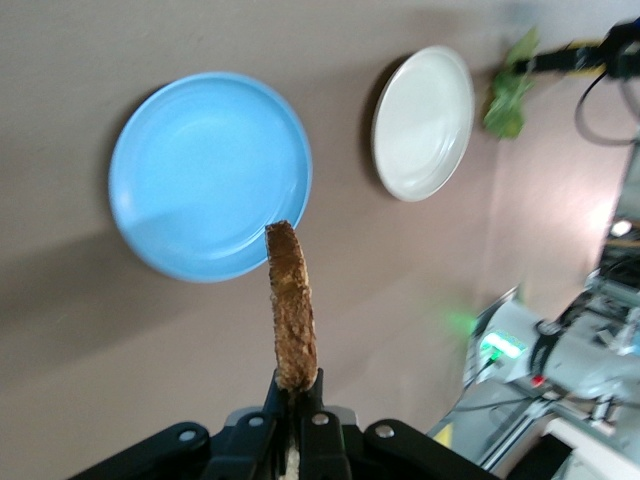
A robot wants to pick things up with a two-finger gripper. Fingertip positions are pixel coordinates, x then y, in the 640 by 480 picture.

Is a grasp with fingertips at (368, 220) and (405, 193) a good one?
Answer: No

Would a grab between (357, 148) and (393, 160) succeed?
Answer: No

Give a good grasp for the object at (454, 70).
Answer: [[357, 117], [398, 114]]

